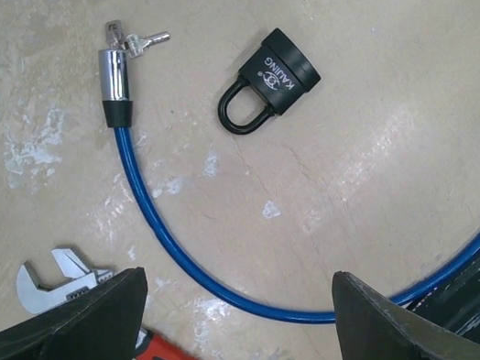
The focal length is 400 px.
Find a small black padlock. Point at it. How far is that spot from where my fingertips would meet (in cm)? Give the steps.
Where the fingertips would meet: at (237, 279), depth ≈ 14.8 cm
Small black padlock: at (278, 72), depth ≈ 32.6 cm
Ahead = object depth - fingertip depth = 32.6 - 14.8 = 17.8 cm
Right of the fingertips ≈ 2.4 cm
Down from the fingertips ≈ -14.1 cm
Straight-line distance = √(ahead² + right² + down²) = √(17.8² + 2.4² + (-14.1)²) = 22.8 cm
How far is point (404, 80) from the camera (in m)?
0.37
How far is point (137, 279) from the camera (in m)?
0.14
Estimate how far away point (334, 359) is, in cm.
41.3
